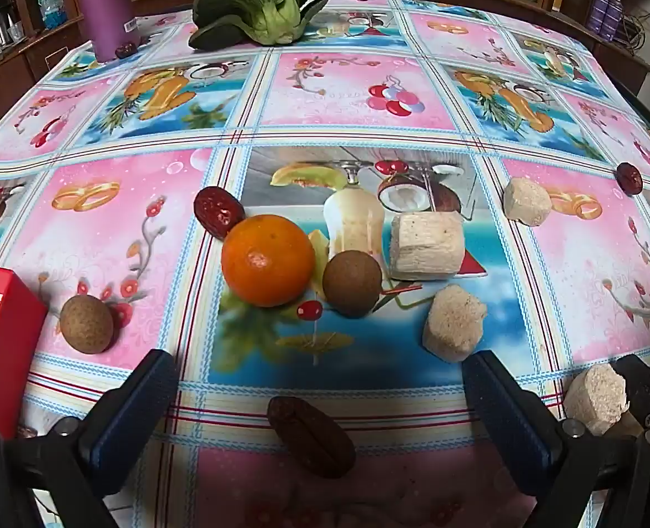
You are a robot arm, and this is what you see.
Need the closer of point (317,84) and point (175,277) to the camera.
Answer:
point (175,277)
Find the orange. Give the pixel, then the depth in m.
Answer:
(267,260), 0.109 meters
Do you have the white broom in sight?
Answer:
No
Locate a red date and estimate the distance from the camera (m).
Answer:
(311,437), 0.088 meters
